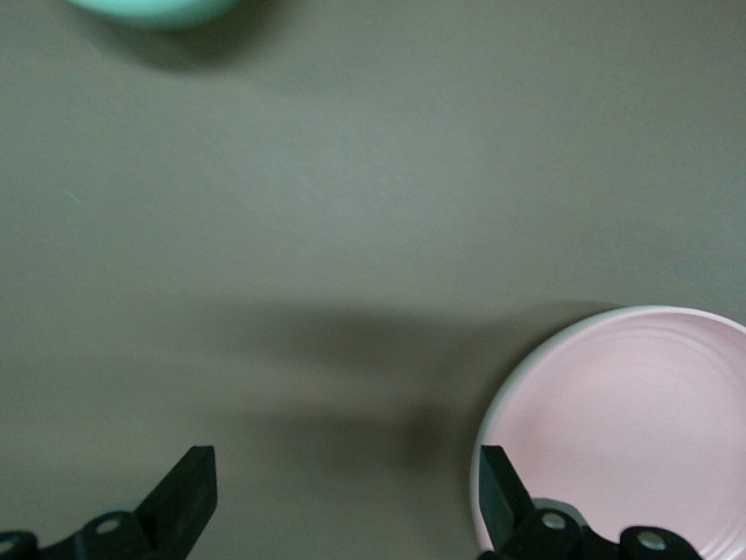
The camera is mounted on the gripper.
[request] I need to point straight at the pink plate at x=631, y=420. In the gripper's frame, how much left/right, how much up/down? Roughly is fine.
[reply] right 16 cm, then down 3 cm
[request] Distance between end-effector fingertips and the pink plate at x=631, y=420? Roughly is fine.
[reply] 20 cm
